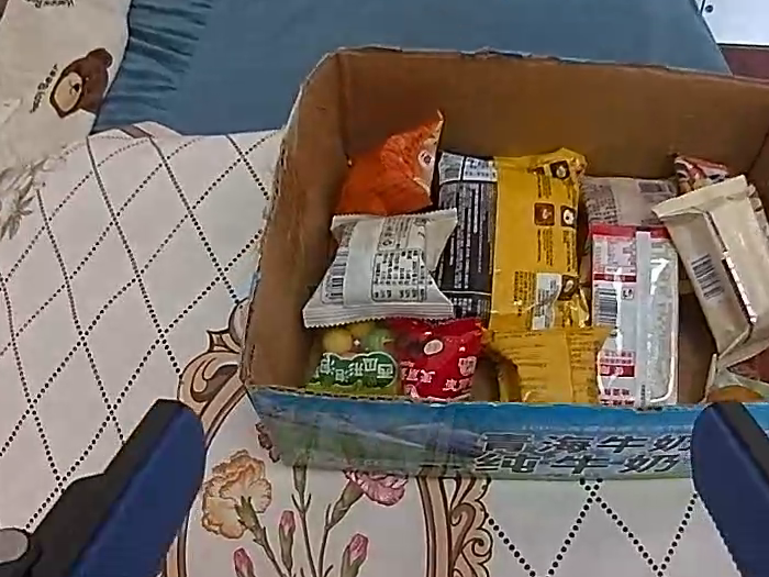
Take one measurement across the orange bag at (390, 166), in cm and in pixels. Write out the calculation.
Physical span ≈ 5.6 cm
Edges: (351, 162), (434, 172)
Span in the image = √((434 − 351)² + (172 − 162)²) = 84 px
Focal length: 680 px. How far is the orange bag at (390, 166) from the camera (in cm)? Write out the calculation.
Distance = focal length × physical span ÷ span in the image = 680 × 5.6 ÷ 84 = 45.3 cm
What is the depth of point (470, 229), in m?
0.426
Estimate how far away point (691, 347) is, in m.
0.405
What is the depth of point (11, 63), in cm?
110.1
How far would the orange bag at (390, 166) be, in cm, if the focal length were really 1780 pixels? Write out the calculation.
Distance = focal length × physical span ÷ span in the image = 1780 × 5.6 ÷ 84 = 118.7 cm
